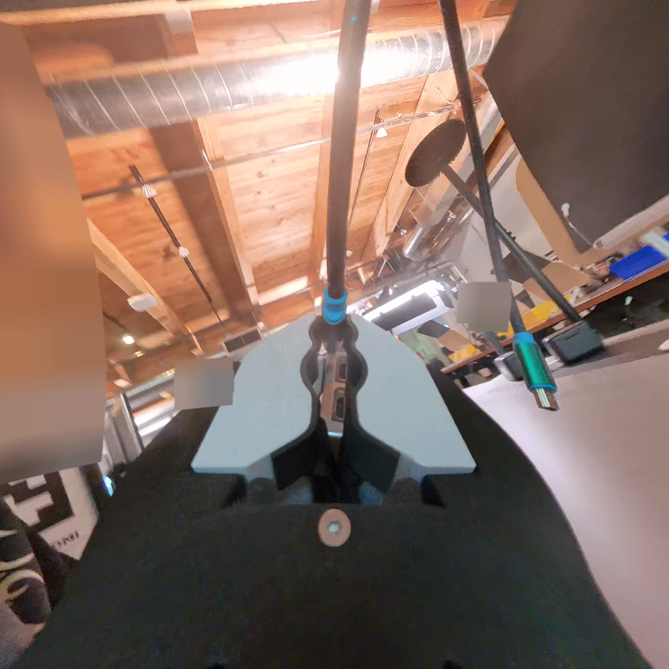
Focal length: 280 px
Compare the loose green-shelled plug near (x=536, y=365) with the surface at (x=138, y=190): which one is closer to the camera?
The loose green-shelled plug near (x=536, y=365).
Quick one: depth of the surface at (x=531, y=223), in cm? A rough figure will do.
442 centimeters.
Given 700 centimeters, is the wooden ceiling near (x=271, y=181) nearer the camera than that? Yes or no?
Yes.
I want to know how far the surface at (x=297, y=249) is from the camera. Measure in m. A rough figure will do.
4.56 meters.
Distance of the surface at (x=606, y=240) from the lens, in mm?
399 millimeters.
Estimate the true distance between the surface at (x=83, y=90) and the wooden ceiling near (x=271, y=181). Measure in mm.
2003 millimeters.
